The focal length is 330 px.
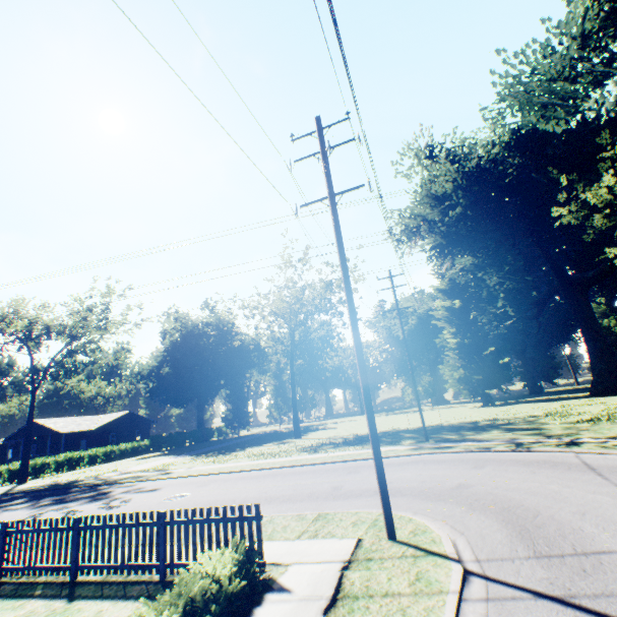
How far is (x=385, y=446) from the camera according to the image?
820 inches

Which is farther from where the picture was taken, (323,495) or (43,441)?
(43,441)

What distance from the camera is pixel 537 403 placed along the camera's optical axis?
130ft

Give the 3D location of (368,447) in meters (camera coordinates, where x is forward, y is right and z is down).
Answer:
(22.23, 4.12, 9.47)

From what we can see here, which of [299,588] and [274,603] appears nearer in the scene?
[274,603]

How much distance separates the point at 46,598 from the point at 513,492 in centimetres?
1160

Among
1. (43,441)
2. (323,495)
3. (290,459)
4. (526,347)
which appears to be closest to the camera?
(323,495)

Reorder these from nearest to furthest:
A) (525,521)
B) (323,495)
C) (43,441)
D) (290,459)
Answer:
(525,521)
(323,495)
(290,459)
(43,441)

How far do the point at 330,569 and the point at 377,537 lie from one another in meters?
1.62

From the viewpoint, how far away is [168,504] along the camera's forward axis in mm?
14011

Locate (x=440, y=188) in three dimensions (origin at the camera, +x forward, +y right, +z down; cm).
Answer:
(3517, 1450, -1316)

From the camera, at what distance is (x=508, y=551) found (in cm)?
610

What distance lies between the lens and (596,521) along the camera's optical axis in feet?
22.0

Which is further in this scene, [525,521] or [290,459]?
[290,459]

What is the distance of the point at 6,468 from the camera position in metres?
33.4

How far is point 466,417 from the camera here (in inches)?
1348

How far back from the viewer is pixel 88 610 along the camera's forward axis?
20.6 ft

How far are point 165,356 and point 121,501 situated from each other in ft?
125

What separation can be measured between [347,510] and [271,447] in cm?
2376

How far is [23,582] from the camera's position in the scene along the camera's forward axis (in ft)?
26.3

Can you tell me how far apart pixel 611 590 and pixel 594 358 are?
42.6m

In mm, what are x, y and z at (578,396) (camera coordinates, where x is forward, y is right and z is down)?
(39677, 33430, 10874)

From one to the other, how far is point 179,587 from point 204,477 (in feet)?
54.7
